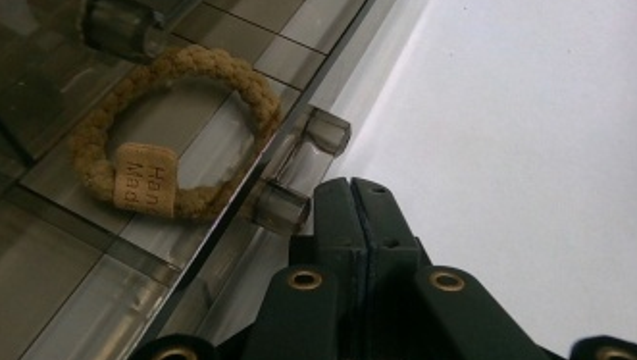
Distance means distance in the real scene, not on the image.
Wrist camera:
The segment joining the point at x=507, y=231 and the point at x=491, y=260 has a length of 1 centimetre.
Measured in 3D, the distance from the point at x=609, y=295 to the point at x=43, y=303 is 14 centimetres.
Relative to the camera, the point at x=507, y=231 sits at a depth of 12 centimetres.
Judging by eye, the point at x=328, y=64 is 14 centimetres from the camera.
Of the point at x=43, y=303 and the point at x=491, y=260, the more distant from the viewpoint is the point at x=491, y=260.
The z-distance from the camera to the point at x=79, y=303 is 9 centimetres.
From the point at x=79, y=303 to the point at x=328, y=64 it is 10 centimetres.
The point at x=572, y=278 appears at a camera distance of 12 centimetres.
